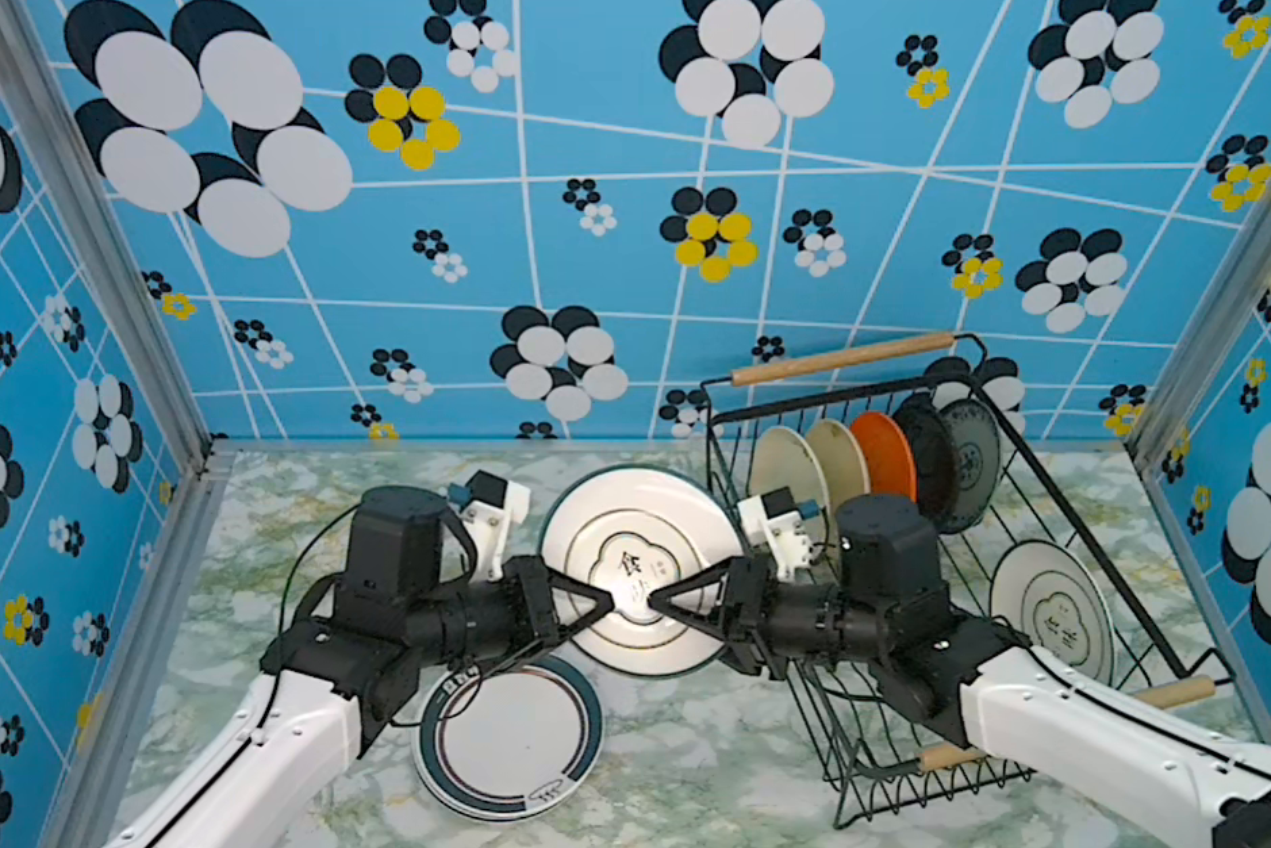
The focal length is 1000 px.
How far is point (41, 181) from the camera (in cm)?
94.8
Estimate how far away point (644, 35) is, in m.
0.898
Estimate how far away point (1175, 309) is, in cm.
110.5
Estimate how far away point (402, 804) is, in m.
0.939
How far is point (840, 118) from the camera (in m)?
0.946
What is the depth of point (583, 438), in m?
1.268
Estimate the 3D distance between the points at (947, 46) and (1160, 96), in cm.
21.1
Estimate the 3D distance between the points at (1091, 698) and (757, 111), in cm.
63.7
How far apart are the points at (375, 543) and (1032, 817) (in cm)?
67.0
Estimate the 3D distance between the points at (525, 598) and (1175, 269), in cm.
84.0
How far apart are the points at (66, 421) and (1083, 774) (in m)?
0.963
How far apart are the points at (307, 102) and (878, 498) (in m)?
0.651
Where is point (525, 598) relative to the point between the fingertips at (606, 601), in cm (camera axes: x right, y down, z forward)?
-5.7, -0.8, -9.2
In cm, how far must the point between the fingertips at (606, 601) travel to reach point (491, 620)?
11.9
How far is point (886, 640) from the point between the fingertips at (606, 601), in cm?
22.5
